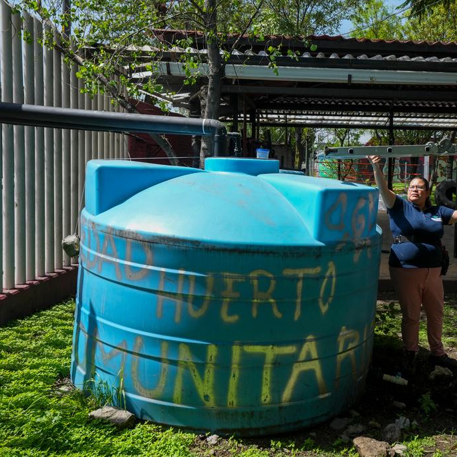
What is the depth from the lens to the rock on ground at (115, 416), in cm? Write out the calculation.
Edges: (91, 411), (134, 424)
True size across the line of sight ≈ 28.3 cm
Apparent size = √((134 − 91)² + (424 − 411)²) = 45 px
Focal length ≈ 580 px
Depth = focal length × true size ÷ apparent size = 580 × 28.3 ÷ 45 = 364.8 cm
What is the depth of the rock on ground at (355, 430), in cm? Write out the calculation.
Edges: (344, 432), (366, 427)
True size across the line of sight ≈ 14.6 cm
Apparent size = √((366 − 344)² + (432 − 427)²) = 23 px
Depth = focal length × true size ÷ apparent size = 580 × 14.6 ÷ 23 = 368.2 cm
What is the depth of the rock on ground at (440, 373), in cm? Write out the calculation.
Edges: (428, 375), (453, 375)
True size across the line of sight ≈ 21.0 cm
Apparent size = 453 − 428 = 25 px
Depth = focal length × true size ÷ apparent size = 580 × 21.0 ÷ 25 = 487.2 cm
